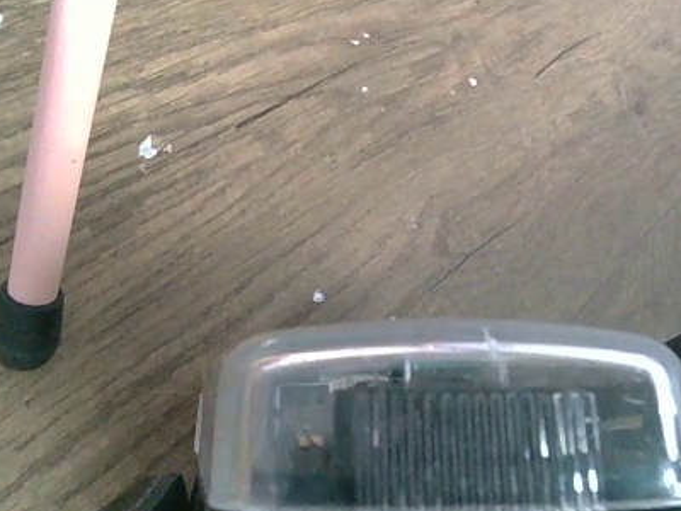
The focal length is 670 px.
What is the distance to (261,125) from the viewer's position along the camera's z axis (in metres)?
0.281

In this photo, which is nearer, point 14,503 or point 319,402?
point 319,402

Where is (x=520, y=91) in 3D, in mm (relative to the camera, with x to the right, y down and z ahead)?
(100, -91, 367)

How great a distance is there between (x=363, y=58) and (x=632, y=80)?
210 mm

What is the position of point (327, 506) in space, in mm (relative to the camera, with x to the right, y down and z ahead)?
(-1, 26, 67)

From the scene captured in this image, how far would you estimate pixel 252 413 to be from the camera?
0.072 m

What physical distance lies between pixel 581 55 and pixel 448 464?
1.289ft

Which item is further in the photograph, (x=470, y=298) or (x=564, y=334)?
(x=470, y=298)

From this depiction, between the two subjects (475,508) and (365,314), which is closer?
(475,508)

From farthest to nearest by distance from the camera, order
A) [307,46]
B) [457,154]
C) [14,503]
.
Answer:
1. [457,154]
2. [307,46]
3. [14,503]

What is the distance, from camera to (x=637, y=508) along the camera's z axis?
0.214ft

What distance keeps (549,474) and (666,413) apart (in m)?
0.015

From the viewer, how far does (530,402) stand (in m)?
0.069

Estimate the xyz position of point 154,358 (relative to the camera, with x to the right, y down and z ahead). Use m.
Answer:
(-0.064, 0.036, 0.234)

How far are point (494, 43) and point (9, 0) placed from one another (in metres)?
0.239

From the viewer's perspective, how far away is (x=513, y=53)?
1.223ft

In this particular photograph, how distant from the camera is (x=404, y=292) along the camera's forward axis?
291mm

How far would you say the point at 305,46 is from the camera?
0.305 metres

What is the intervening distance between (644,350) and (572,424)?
0.013 meters

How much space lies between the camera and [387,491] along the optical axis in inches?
2.64

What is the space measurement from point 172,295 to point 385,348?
0.184m

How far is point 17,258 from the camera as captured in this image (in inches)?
7.41

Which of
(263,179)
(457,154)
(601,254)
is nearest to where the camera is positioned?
(263,179)
